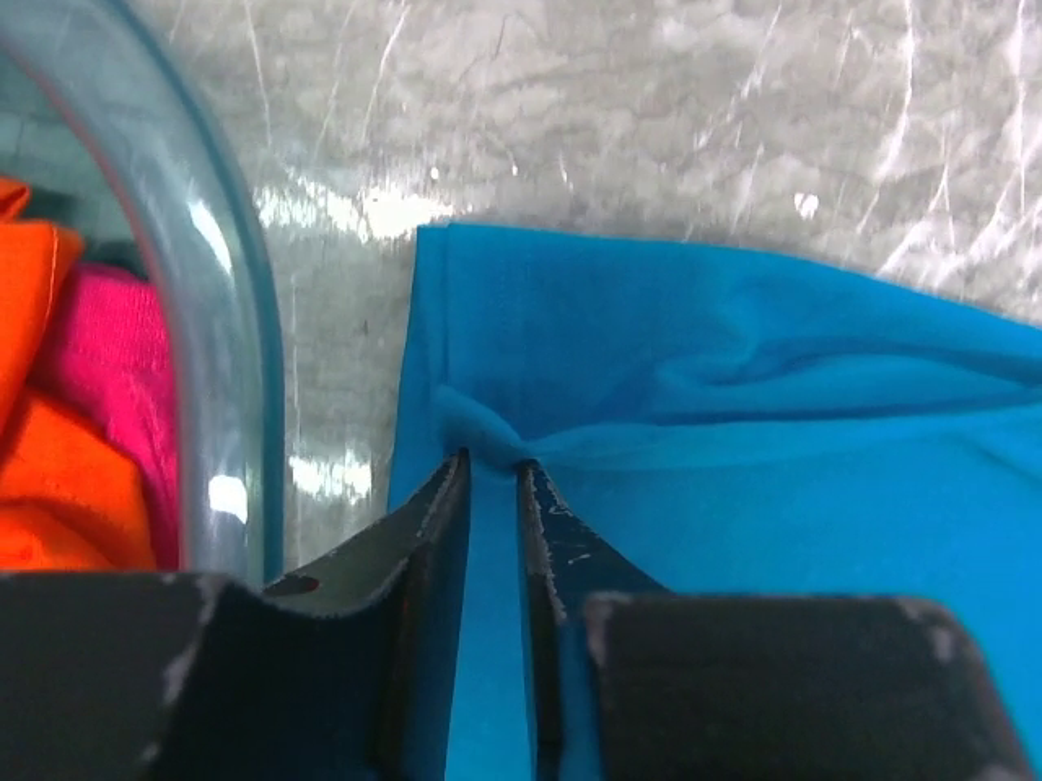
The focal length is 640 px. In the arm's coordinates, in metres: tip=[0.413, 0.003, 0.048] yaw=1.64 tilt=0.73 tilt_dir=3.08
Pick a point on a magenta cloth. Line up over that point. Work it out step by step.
Magenta cloth: at (103, 358)
Going straight down, the gripper lands at: (485, 441)
Offset right in the image: about -0.087 m
Offset up in the image: about 0.025 m
Image right, in the arm's axes = (cos(yaw), sin(yaw)) = (cos(1.64), sin(1.64)) = (-0.069, 0.998)
Image up, in the arm's axes = (-sin(yaw), cos(yaw)) = (-0.998, -0.069)
Move = offset right * image right + offset up * image up = -0.087 * (-0.069, 0.998) + 0.025 * (-0.998, -0.069) = (-0.019, -0.089) m
Target = tip + move = (0.413, 0.003) + (-0.019, -0.089) = (0.394, -0.086) m
Length of the move = sqrt((-0.019)^2 + (-0.089)^2) = 0.091 m
Lined up to begin with (within 0.02 m)? 0.091 >= 0.02, so no
